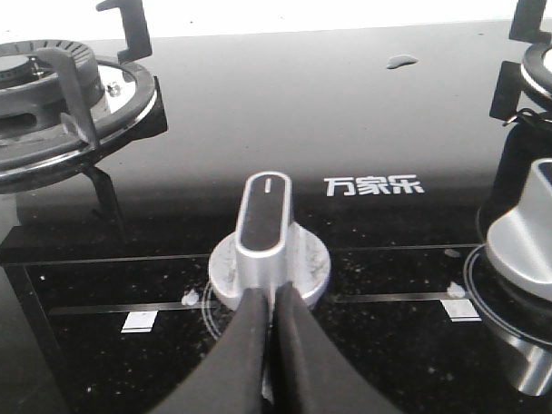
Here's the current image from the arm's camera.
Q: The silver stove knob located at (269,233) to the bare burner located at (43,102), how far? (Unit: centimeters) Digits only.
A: 20.8
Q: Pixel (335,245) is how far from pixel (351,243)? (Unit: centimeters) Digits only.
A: 0.7
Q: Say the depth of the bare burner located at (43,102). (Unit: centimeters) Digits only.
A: 27.1
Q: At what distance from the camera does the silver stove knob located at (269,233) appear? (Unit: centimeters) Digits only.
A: 13.4
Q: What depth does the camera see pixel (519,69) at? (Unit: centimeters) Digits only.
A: 34.1
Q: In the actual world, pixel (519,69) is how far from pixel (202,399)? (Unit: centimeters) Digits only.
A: 36.2
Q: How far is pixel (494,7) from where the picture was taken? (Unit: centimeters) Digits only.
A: 50.8
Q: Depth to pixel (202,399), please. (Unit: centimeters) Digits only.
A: 6.7
